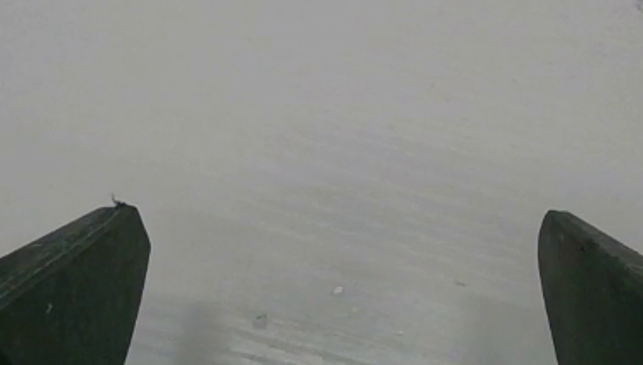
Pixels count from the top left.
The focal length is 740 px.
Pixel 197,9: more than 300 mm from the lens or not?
no
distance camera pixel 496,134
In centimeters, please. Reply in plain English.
Pixel 496,134 has a depth from the camera of 21.0 cm.
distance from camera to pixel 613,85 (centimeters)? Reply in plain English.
Looking through the camera, pixel 613,85 is about 21.5 cm away.
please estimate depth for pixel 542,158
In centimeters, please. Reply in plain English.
The estimated depth of pixel 542,158 from the camera is 20.7 cm.
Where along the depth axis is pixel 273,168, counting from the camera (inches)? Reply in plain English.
Seen from the camera, pixel 273,168 lies at a depth of 8.2 in.
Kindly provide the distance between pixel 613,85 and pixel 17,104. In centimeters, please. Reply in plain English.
Going straight from pixel 613,85 to pixel 17,104 covers 17.8 cm.
